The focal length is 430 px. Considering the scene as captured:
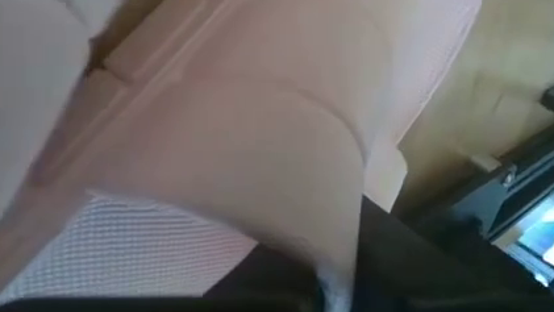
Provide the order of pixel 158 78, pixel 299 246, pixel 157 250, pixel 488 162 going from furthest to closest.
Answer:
pixel 488 162 > pixel 157 250 > pixel 158 78 > pixel 299 246

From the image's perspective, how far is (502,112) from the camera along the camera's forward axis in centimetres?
26.8

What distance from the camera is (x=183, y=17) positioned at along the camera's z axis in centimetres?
9.8

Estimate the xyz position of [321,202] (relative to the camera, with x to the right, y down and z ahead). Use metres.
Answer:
(0.009, 0.009, 0.084)

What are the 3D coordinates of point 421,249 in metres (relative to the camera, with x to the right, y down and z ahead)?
(0.024, 0.015, 0.070)

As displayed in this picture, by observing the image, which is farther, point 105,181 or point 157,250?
point 157,250

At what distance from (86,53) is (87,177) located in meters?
0.03

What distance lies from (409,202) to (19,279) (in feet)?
0.66

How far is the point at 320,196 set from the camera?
8.4 centimetres

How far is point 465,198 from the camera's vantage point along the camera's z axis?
0.804 ft

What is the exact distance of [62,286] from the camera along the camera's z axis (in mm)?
117

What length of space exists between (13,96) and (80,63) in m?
0.01

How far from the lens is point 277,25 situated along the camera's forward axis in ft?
0.33

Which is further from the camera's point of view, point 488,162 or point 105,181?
point 488,162

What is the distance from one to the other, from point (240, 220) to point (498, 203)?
250 mm

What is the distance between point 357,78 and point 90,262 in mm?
88

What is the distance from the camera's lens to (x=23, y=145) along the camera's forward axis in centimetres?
9.1

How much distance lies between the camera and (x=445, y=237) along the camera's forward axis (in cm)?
23.6

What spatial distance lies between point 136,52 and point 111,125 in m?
0.02

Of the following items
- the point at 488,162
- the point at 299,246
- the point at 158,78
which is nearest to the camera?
the point at 299,246

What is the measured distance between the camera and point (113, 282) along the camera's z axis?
0.13 meters

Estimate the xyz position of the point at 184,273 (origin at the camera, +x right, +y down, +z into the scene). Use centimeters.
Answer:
(-3.1, 3.9, 14.8)

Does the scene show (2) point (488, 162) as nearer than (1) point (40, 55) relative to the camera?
No
